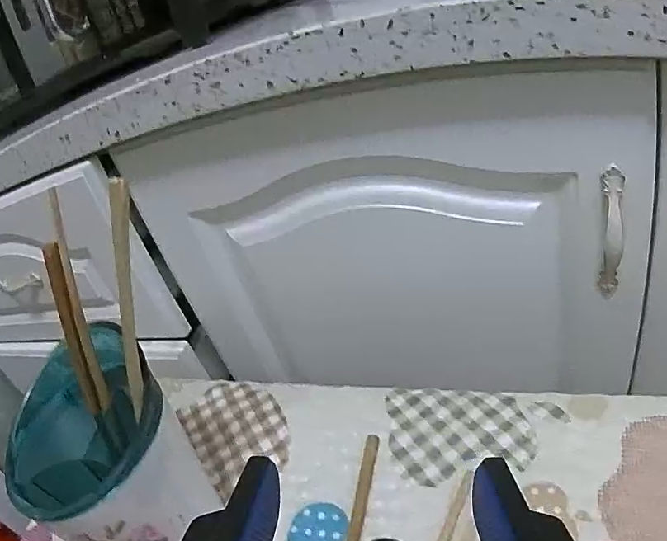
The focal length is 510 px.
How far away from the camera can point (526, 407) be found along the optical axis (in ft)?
1.065

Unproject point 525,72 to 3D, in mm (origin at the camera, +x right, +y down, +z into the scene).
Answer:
(117, -128, 287)

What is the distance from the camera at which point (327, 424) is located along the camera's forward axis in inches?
14.29

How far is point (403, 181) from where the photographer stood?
370 millimetres

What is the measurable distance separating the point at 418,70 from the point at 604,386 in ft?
1.113

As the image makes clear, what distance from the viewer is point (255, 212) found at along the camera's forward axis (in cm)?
42.6

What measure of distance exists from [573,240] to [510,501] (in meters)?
0.303

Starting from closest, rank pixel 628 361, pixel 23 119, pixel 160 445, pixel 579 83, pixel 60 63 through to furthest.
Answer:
pixel 160 445 < pixel 579 83 < pixel 628 361 < pixel 60 63 < pixel 23 119

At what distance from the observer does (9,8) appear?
2.326 feet

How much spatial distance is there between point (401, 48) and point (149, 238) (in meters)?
0.320

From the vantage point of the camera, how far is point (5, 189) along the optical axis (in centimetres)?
47.4

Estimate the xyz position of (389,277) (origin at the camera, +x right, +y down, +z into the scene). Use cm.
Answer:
(4.7, 0.6, 42.7)

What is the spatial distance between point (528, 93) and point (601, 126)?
5.3 centimetres

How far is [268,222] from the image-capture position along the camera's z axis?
16.83 inches

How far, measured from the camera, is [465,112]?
31.9 centimetres

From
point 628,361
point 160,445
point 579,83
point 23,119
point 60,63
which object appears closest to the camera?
point 160,445

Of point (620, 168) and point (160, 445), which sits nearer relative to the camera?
point (160, 445)

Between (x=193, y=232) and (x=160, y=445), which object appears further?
(x=193, y=232)

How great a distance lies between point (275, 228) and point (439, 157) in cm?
15.5

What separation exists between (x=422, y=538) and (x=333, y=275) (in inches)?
9.39

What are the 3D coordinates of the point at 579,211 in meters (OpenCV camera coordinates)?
(0.176, -0.047, 0.336)

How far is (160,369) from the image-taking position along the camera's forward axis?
21.69 inches

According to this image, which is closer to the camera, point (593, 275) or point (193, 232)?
point (593, 275)
